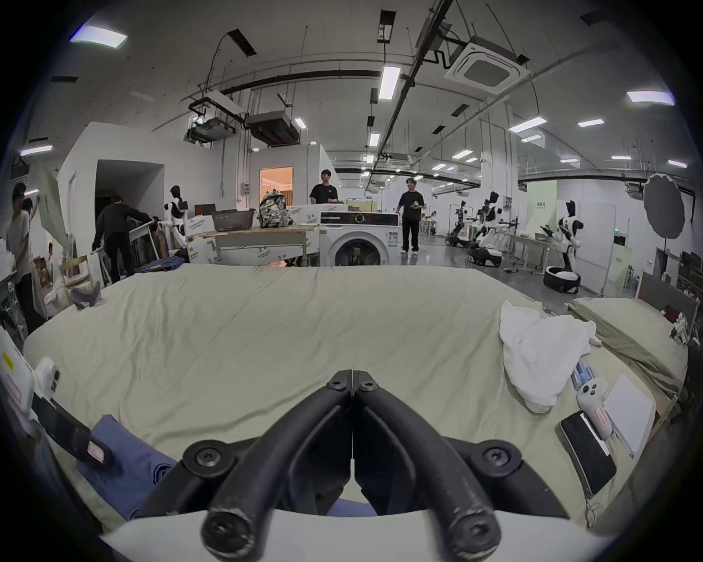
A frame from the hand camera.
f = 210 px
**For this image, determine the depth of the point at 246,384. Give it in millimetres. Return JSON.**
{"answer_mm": 294}

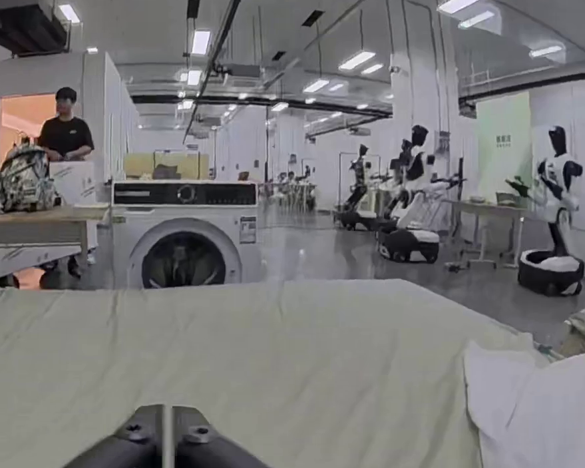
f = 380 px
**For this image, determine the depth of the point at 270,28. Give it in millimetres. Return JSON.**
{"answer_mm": 7753}

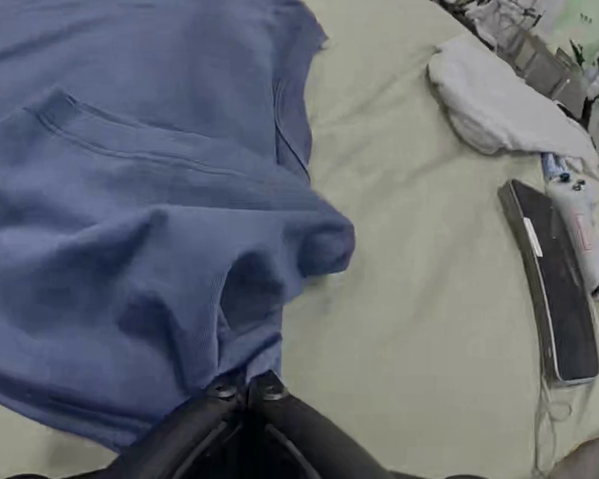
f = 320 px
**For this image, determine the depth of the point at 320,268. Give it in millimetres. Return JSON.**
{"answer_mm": 134}

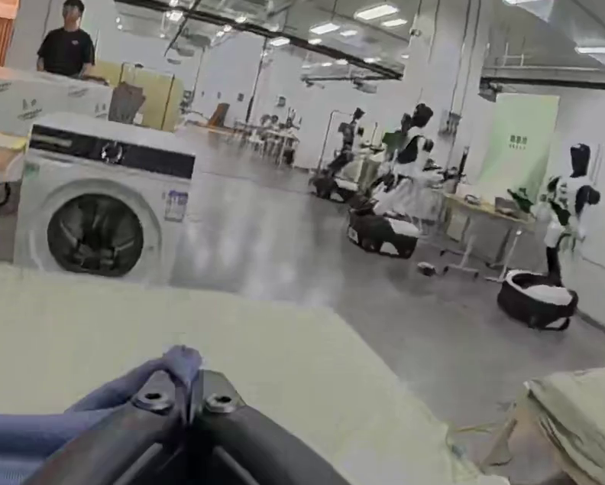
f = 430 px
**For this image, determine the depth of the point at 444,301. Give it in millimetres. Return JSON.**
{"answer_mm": 3561}

